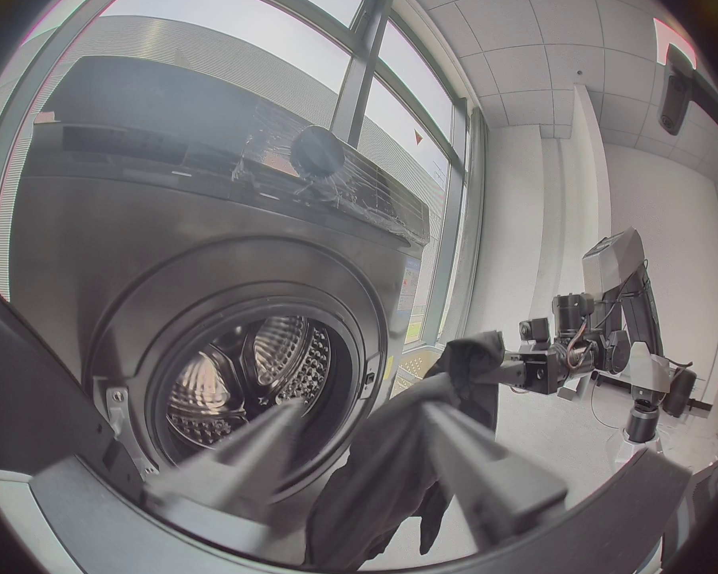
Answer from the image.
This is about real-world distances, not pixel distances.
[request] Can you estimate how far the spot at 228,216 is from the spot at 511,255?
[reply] Approx. 248.9 centimetres
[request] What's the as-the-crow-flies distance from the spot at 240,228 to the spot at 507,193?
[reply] Approx. 268.0 centimetres
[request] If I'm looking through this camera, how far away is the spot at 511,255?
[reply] Approx. 190.8 centimetres
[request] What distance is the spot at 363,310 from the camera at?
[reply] Approx. 33.6 centimetres
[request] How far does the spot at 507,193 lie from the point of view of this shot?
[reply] Approx. 191.0 centimetres
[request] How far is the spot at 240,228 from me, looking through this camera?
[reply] Approx. 17.5 centimetres
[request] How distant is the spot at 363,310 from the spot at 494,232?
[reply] Approx. 233.1 centimetres
